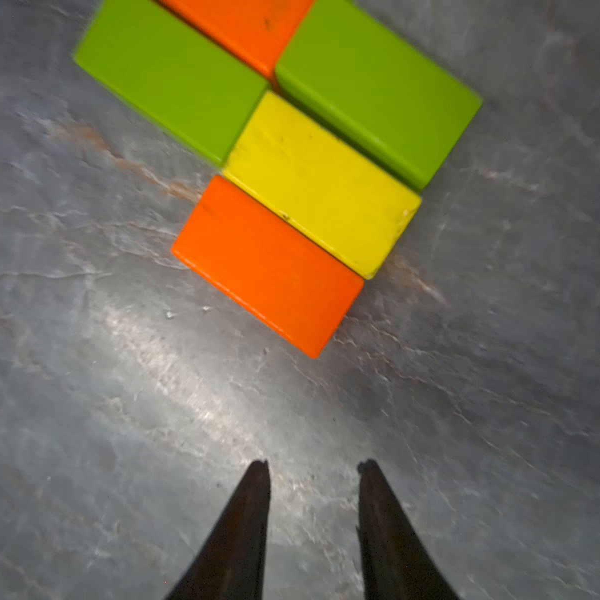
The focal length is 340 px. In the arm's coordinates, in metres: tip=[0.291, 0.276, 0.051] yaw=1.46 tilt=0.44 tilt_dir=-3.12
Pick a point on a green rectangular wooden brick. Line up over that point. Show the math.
Green rectangular wooden brick: at (175, 76)
Where the gripper would land: (317, 419)
Gap right in the picture ≈ -0.046 m
Gap up in the picture ≈ 0.116 m
Picture right, in the arm's axes = (cos(yaw), sin(yaw)) = (cos(1.46), sin(1.46)) = (0.111, 0.994)
Picture up, in the arm's axes = (-sin(yaw), cos(yaw)) = (-0.994, 0.111)
Move = gap right × picture right + gap up × picture up = -0.046 × (0.111, 0.994) + 0.116 × (-0.994, 0.111) = (-0.120, -0.033) m
New position = tip + move = (0.291, 0.276) + (-0.120, -0.033) = (0.171, 0.243) m
Distance to move = √((-0.120)² + (-0.033)²) = 0.124 m
Already lined up (within 0.02 m)? 0.124 ≥ 0.02, so no
